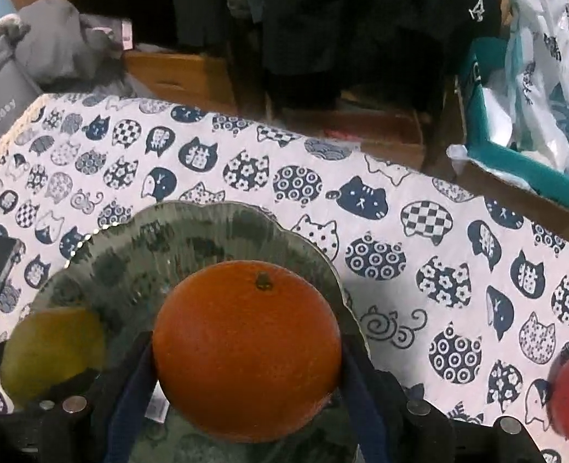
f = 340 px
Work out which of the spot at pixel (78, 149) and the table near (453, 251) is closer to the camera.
The table near (453, 251), it seems.
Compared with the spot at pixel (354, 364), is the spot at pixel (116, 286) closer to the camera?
Nope
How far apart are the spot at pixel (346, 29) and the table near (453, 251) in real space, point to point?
approx 14.8 in
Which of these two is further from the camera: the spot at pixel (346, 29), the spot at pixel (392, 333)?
The spot at pixel (346, 29) is the more distant one.
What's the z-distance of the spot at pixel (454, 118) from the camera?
The depth is 16.4 in.
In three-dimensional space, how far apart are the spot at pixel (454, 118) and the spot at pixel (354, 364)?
~17.4 in
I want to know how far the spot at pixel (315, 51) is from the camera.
It's roughly 16.6 in from the lens.
